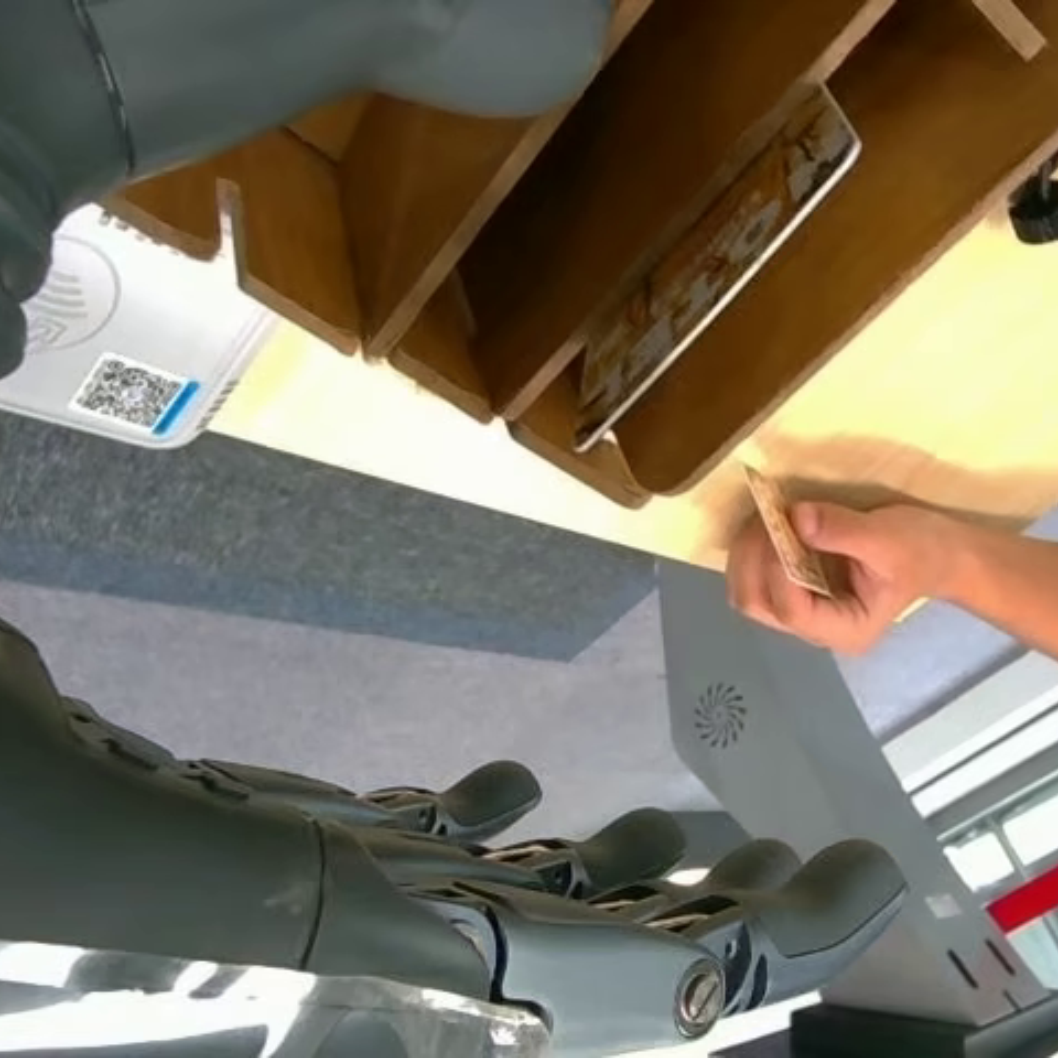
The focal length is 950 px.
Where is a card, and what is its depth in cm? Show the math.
Pixel: (803, 563)
Edge pixels: (755, 469), (817, 594)
Size in the image = √((817 - 755)² + (594 - 469)²) = 140 px
Physical size ≈ 6.3 cm
Distance = focal length · physical size / size in the image = 950 · 6.3 / 140 = 42.8 cm
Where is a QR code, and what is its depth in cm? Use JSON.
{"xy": [126, 395], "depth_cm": 23.1}
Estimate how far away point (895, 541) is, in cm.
42.6
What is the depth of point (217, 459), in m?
1.374
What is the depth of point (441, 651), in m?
2.031
